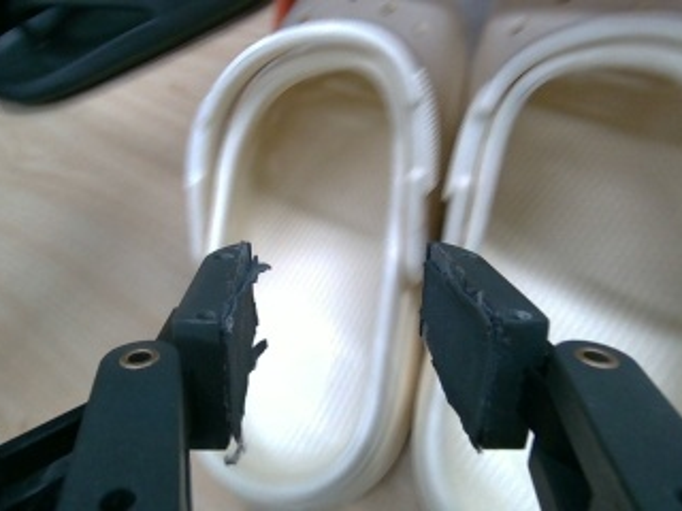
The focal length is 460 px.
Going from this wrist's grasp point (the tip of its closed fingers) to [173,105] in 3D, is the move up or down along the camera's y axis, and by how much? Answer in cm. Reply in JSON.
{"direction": "up", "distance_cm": 11.5}

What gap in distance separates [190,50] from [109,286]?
0.205 meters

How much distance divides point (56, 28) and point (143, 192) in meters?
0.207

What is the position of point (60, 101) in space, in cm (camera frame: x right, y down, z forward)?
(-22.5, -12.4, 35.2)

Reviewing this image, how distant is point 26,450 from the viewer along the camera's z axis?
2.32 inches

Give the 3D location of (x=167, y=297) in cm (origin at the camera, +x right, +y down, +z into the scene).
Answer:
(-9.5, 2.3, 24.6)

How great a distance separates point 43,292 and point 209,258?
22.6 cm

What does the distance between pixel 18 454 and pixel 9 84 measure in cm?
40.3

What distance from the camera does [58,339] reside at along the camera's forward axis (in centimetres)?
24.4

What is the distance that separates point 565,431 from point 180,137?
0.297 metres

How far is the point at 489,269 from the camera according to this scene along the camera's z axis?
92mm

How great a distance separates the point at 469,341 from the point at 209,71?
318 millimetres

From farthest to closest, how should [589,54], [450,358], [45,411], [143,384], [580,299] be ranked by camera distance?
[45,411]
[580,299]
[589,54]
[450,358]
[143,384]

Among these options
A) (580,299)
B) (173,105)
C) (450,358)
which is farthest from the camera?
(173,105)

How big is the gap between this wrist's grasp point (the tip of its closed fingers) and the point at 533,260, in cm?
11.1

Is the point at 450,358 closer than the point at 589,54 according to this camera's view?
Yes

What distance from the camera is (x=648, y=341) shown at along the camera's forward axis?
17.5 cm

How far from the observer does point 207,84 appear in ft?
1.077

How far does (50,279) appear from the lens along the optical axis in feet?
0.871

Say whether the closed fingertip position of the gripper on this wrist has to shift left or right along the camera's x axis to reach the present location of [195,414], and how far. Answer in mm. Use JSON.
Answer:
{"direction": "left", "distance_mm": 23}

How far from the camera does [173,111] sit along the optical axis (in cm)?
32.0

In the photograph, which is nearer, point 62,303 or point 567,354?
point 567,354

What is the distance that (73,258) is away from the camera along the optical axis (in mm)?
271

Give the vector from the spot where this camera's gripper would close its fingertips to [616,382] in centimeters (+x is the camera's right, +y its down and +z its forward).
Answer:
(3.9, 1.1, -4.5)

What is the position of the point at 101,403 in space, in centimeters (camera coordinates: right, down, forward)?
(-3.2, 1.9, 5.8)

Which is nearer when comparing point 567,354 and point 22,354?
point 567,354

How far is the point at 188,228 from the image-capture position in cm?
26.7
